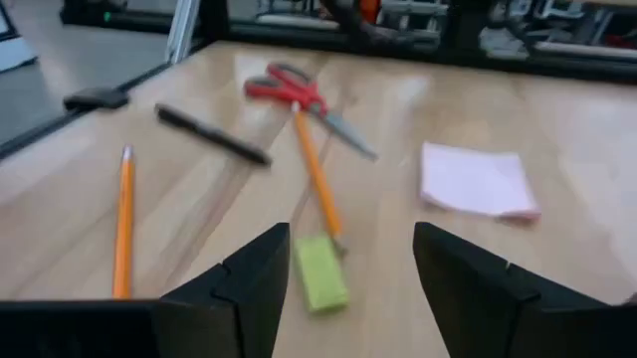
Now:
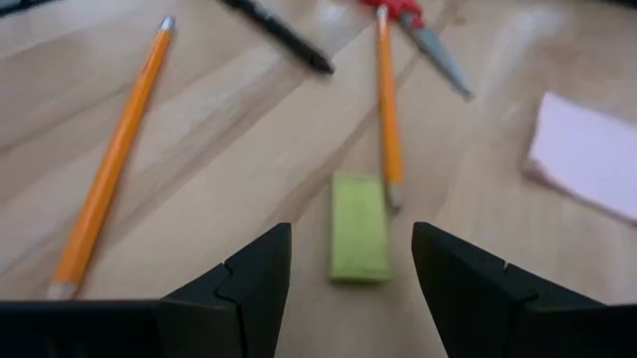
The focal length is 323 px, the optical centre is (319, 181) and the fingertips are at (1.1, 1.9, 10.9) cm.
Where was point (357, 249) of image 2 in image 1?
[324, 285]
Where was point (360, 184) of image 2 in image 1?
[313, 243]
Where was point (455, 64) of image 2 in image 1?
[358, 135]
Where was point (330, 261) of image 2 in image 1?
[307, 300]
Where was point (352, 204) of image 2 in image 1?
[311, 257]
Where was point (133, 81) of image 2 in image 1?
[115, 204]
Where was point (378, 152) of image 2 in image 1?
[320, 216]
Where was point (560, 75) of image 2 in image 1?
[432, 127]
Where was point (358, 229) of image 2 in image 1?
[320, 273]
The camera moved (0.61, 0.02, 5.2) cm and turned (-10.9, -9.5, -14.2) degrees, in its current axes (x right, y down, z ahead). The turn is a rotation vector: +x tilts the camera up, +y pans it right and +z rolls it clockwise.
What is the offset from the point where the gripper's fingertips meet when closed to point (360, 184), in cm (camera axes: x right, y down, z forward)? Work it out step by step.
In image 1: (313, 243)
Lens distortion: small
Without the rotation = (313, 243) rotated by (10.9, 9.5, 14.2) degrees = (359, 185)
Disparity in x = 359 − 360 = -1 px, too small to triangulate
Estimated depth ≈ 13.0 cm
Right of the camera = (x − centre x) × depth / focal length = (360 − 319) × 13.0 / 323 = 1.7 cm
Down from the camera = (y − centre y) × depth / focal length = (184 − 181) × 13.0 / 323 = 0.1 cm
From the fingertips = (right, down, depth) − fingertips = (1.7, 0.1, 13.0) − (1.1, 1.9, 10.9) = (0.6, -1.8, 2.1) cm
Between the fingers? no
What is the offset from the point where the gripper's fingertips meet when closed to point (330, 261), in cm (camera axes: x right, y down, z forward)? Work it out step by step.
In image 1: (307, 300)
Lens distortion: small
Without the rotation = (307, 300) rotated by (10.9, 9.5, 14.2) degrees = (339, 235)
Disparity in y = 235 − 261 = -26 px
Pixels from centre = 235 − 181 = 54 px
Depth = (focal length × move down − pixels from centre × move ahead) / disparity = (323 × 0.02 − 54 × 5.2) / (-26) = (6.46 − 280.8) / (-26) = -274.34 / (-26) = 10.6 cm
Right of the camera = (x − centre x) × depth / focal length = (330 − 319) × 10.6 / 323 = 0.4 cm
Down from the camera = (y − centre y) × depth / focal length = (261 − 181) × 10.6 / 323 = 2.6 cm
From the fingertips = (right, down, depth) − fingertips = (0.4, 2.6, 10.6) − (1.1, 1.9, 10.9) = (-0.7, 0.7, -0.3) cm
Between the fingers? yes
